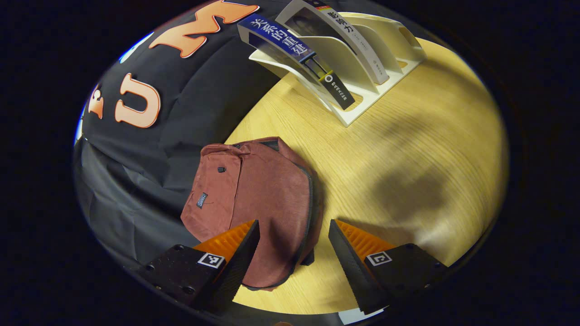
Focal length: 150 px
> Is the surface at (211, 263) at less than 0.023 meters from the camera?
No.
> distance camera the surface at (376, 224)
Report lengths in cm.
13.3
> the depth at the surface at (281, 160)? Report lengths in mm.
201
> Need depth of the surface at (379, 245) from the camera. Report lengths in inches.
3.1
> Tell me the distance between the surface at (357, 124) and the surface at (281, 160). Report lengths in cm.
13.4
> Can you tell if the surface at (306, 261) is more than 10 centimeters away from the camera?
Yes.
